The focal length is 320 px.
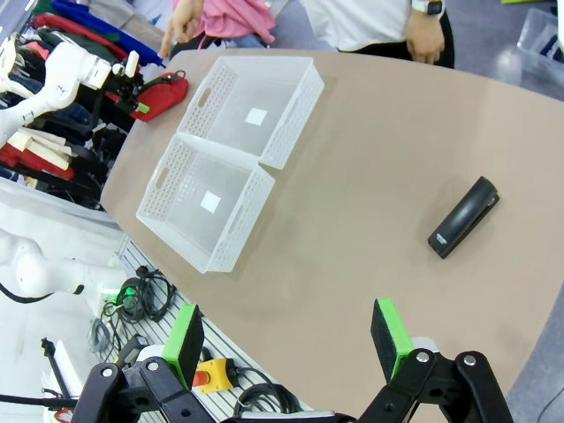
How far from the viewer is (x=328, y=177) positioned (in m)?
0.53

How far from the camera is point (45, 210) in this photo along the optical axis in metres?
1.67

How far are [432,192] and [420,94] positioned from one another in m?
0.18

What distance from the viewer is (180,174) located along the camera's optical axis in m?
0.74

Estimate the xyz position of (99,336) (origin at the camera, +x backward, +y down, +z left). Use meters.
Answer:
(-1.007, 0.469, 0.688)

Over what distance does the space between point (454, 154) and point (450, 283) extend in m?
0.19

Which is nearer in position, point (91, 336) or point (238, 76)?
point (238, 76)

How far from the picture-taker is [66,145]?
1682 millimetres

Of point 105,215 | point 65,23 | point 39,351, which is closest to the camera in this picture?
point 65,23

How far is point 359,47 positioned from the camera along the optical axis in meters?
0.67

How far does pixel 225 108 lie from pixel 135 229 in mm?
403

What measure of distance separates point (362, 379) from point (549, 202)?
36.5cm

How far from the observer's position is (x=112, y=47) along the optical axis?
150.1 cm

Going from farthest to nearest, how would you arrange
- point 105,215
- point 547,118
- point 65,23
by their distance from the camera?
1. point 105,215
2. point 65,23
3. point 547,118

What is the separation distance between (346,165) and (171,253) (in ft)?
1.43

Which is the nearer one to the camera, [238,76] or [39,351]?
[238,76]

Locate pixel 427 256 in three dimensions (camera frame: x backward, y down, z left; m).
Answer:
(-0.410, 0.062, -0.201)

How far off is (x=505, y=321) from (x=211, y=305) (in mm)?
502

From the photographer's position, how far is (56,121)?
1455 millimetres

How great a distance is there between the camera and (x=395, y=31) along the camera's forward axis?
23.62 inches

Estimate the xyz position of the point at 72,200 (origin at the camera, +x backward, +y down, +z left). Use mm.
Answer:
(-2397, -109, 1828)

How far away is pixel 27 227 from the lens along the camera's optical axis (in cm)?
147.8

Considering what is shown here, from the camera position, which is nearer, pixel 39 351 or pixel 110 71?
pixel 110 71
